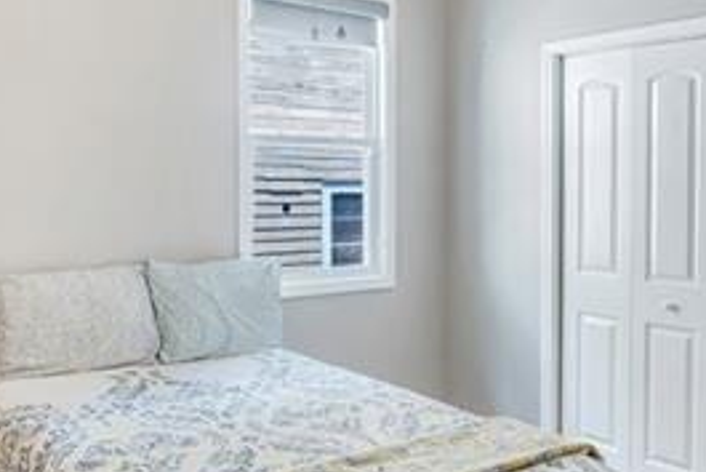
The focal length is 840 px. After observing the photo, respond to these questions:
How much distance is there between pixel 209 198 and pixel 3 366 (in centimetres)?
107

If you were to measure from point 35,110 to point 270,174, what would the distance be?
1.13 m

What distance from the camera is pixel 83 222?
323 cm

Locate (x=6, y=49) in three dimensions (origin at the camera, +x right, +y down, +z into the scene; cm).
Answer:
(-127, -68, 301)

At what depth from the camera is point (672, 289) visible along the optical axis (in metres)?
3.45

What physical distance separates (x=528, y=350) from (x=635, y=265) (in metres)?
0.70

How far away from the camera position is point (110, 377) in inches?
117

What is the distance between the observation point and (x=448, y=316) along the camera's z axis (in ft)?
14.6

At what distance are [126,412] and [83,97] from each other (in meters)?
1.29

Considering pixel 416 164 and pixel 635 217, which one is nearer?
pixel 635 217

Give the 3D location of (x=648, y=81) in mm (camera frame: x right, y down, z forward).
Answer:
(1204, -636, 3464)

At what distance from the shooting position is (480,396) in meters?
4.27

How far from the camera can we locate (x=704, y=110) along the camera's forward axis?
3293 millimetres

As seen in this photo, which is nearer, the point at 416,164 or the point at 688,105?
the point at 688,105

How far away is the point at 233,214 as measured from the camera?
3.63 metres

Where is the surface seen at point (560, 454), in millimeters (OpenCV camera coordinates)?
(539, 567, 2244)

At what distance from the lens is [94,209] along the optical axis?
10.7 feet

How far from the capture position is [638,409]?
11.9 ft

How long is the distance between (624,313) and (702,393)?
438mm

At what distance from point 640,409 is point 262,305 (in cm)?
164
